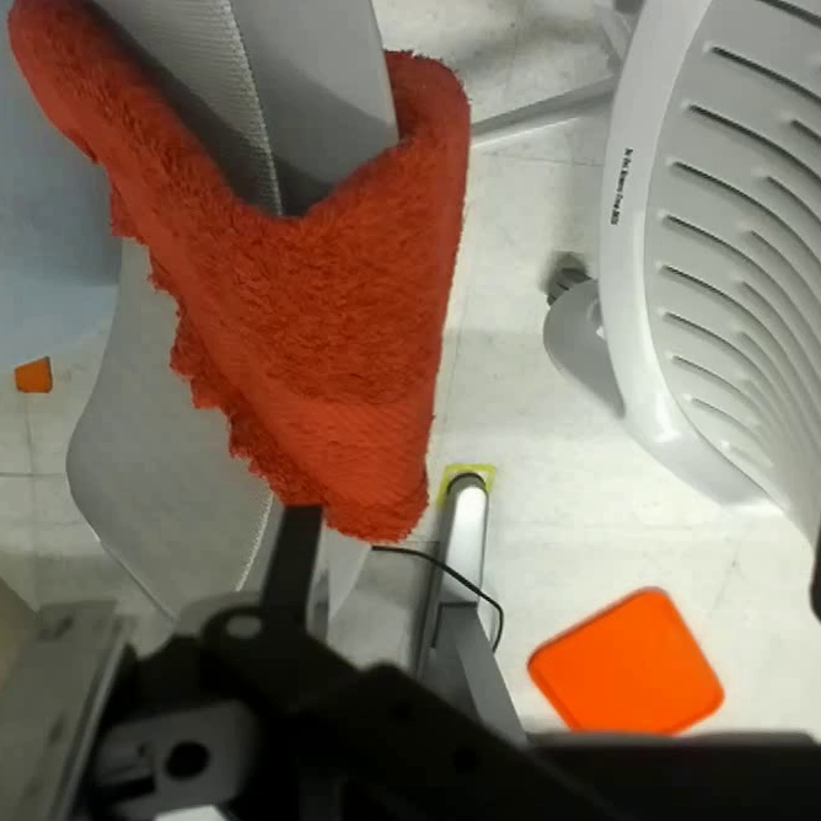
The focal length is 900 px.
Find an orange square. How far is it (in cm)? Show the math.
Pixel: (621, 671)
Edge pixels: (562, 716), (694, 640)
Apparent span = sqrt((694 - 562)^2 + (716 - 640)^2) = 152 px
True span ≈ 29.5 cm
Distance = focal length * true span / apparent span = 900 * 29.5 / 152 = 174.7 cm
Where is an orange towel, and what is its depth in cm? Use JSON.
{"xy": [310, 293], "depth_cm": 30.2}
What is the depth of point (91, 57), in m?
0.350
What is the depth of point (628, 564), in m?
1.636
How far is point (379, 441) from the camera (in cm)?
34.2
